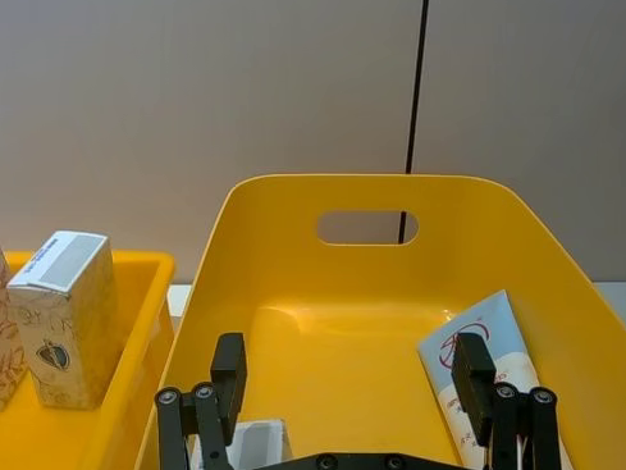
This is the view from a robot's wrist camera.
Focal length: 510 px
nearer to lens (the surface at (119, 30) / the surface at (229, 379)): surface at (229, 379)
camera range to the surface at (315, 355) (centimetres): 38.2
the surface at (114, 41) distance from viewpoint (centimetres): 35.6
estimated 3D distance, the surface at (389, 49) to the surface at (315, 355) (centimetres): 23.1
